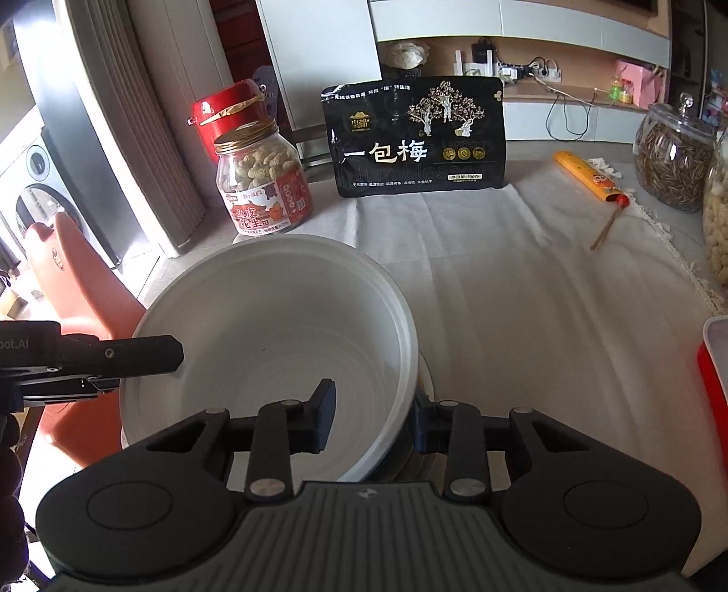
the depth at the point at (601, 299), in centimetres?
28 centimetres.
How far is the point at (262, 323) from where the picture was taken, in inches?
7 inches.
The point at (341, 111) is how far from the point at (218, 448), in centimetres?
44 centimetres.
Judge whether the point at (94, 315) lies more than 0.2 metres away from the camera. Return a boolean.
True
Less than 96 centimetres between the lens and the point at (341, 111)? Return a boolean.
True
